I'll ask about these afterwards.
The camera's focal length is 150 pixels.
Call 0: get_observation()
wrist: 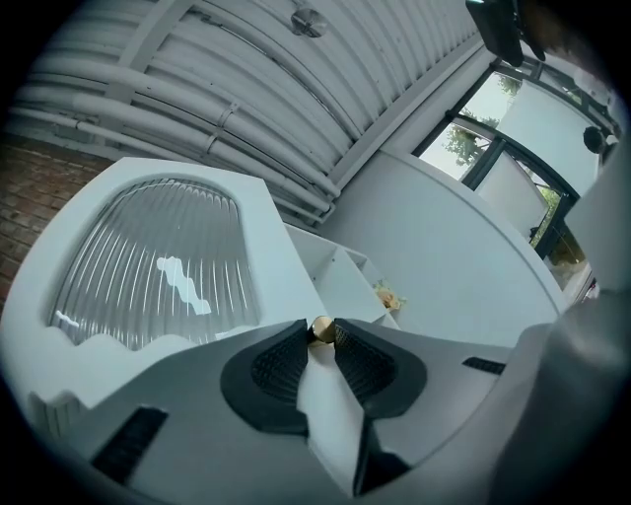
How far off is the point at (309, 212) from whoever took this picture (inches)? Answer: approx. 50.5 inches
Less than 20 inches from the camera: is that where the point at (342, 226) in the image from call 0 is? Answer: no
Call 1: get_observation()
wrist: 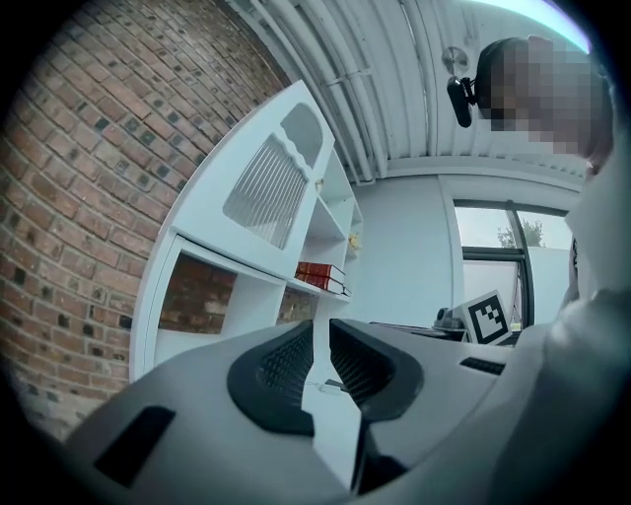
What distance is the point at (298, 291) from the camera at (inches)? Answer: approx. 36.7 inches
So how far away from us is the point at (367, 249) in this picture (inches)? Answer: approx. 53.0 inches
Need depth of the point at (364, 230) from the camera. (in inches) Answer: approx. 57.0 inches
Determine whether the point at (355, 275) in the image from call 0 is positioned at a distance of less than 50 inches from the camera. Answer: yes
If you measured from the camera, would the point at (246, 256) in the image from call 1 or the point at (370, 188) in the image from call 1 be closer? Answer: the point at (246, 256) in the image from call 1
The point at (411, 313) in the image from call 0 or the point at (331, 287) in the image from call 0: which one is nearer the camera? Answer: the point at (331, 287) in the image from call 0
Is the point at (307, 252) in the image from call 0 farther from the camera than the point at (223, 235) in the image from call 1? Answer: yes
